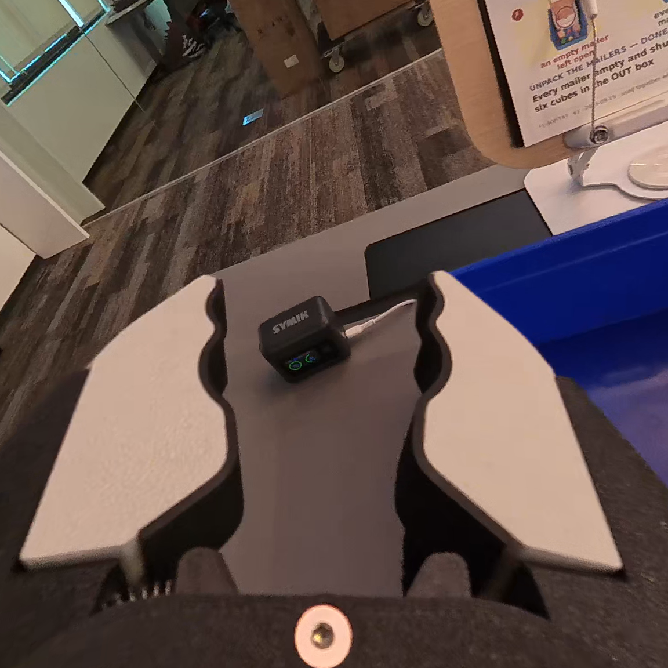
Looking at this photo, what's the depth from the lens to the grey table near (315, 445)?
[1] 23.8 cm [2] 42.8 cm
[2]

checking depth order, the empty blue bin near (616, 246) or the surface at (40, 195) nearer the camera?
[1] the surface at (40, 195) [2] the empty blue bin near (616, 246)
[2]

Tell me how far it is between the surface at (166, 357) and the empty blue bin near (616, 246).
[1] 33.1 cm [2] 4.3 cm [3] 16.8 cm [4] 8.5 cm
[1]

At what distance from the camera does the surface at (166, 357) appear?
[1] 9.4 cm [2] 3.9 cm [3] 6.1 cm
[1]

